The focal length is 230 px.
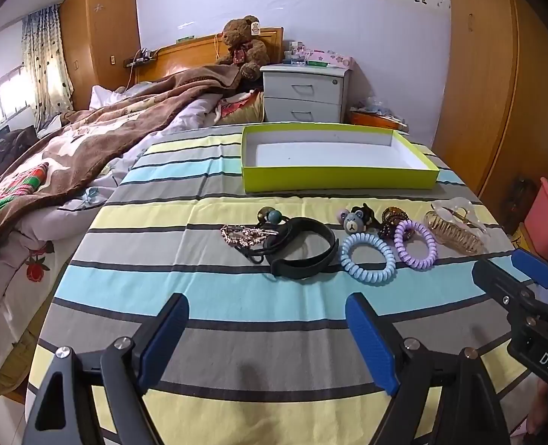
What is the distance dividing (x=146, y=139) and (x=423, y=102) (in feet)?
4.902

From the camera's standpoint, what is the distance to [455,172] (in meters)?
0.803

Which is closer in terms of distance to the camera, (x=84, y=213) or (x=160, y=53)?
(x=84, y=213)

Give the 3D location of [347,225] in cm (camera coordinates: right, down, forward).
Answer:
(7.0, 0.2, 21.3)

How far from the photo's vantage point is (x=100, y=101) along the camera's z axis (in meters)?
1.304

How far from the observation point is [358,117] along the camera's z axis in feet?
3.747

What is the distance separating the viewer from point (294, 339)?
0.144 metres

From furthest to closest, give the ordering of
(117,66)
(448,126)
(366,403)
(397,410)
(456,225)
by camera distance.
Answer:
1. (117,66)
2. (448,126)
3. (456,225)
4. (366,403)
5. (397,410)

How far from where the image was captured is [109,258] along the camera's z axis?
0.640 ft

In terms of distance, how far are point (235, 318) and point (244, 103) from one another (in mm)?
1074

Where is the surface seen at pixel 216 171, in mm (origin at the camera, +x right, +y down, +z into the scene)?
(-80, -71, 309)

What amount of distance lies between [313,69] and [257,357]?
1.113 m

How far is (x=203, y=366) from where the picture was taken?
0.127m

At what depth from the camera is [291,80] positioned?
0.940 m

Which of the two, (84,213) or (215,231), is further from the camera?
(84,213)

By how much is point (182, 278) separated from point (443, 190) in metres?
0.366

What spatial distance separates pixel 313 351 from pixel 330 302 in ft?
0.136

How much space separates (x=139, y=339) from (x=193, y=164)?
303 millimetres

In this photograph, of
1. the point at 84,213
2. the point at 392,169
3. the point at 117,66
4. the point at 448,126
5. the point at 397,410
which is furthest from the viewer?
the point at 117,66

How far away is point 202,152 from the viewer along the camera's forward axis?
0.360 metres

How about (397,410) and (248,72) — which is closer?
(397,410)

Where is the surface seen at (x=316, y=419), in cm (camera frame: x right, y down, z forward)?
(2.7, 11.8, 10.0)

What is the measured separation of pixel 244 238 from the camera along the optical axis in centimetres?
21.0
